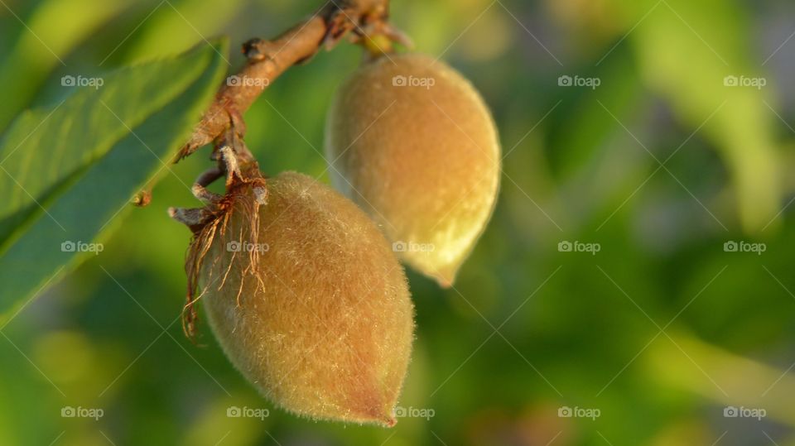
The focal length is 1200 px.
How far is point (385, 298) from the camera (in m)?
0.141
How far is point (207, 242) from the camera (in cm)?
14.5
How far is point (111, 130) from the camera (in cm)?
13.0
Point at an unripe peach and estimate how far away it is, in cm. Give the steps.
Location: (310, 304)
Opposite edges: (251, 192), (378, 423)
Apparent span = sqrt((378 - 251)**2 + (423 - 192)**2) = 264 px
Physical span ~ 3.1 cm
Distance = focal length * physical span / apparent span = 1200 * 3.1 / 264 = 14.1 cm
